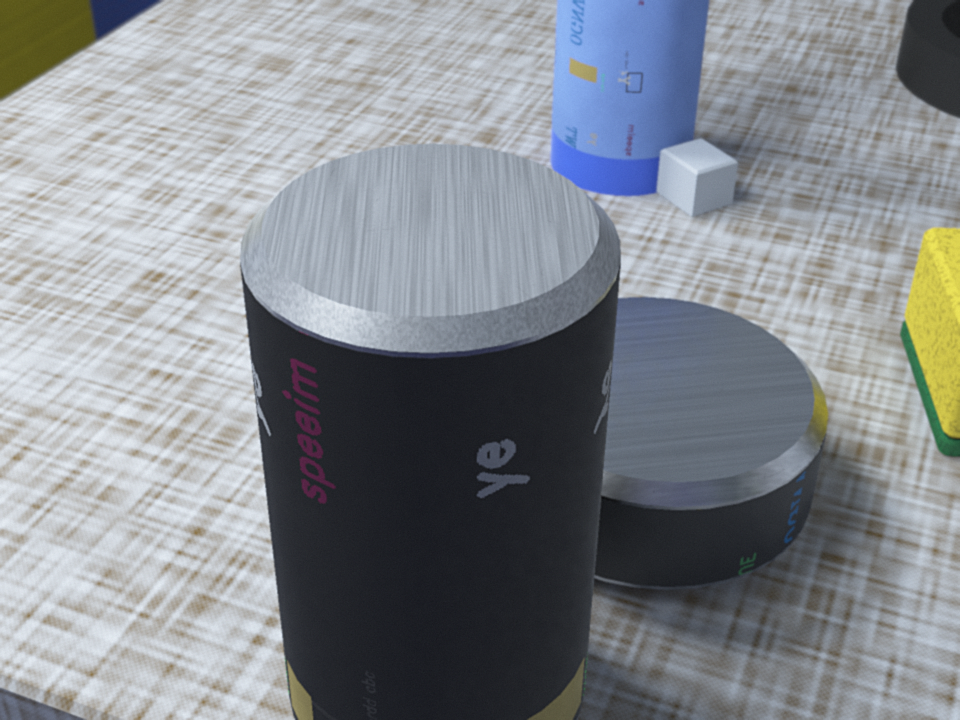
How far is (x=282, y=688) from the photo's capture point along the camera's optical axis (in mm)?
303

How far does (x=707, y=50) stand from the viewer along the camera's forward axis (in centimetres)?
59.2

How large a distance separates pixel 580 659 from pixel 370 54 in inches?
14.60

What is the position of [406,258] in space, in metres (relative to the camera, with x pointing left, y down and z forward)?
(0.012, -0.017, 0.221)

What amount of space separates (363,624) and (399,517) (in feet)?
0.098

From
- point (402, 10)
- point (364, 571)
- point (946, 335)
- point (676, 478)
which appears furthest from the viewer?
point (402, 10)

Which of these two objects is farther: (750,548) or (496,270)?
(750,548)

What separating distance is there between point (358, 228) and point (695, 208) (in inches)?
10.37

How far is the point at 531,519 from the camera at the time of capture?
23.4 cm

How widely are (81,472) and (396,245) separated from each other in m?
0.173

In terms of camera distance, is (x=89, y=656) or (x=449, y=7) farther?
(x=449, y=7)

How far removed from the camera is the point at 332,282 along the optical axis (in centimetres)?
21.5

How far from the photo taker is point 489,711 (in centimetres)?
26.0

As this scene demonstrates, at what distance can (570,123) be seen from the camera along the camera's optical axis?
0.480 meters

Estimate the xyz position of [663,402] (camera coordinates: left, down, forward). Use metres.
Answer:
(-0.045, 0.011, 0.332)

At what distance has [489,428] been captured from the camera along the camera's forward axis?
21.8cm

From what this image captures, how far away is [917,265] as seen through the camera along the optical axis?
1.311ft

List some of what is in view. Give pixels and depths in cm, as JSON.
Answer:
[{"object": "block", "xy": [696, 177], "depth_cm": 46.4}]
